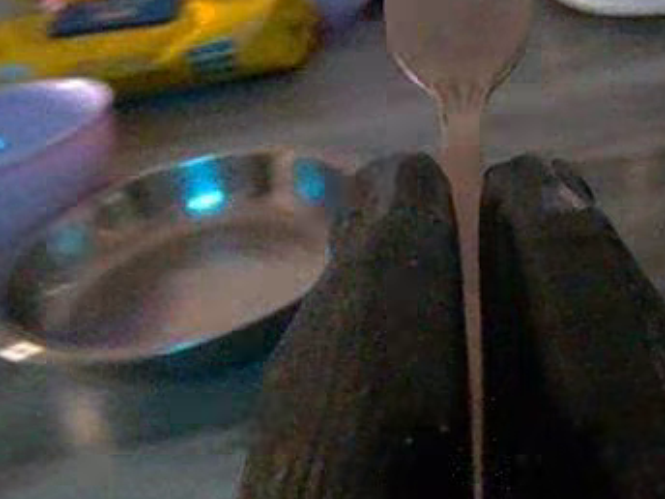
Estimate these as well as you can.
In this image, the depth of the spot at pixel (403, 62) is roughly 4 inches.
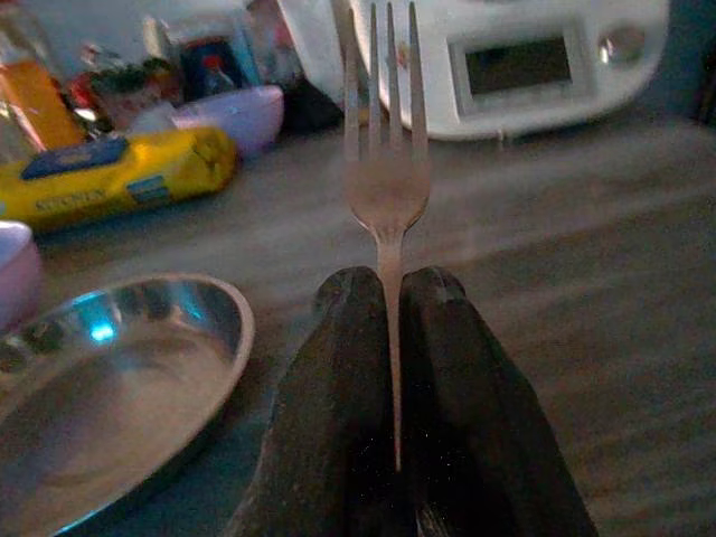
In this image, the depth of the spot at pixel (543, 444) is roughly 2 inches.
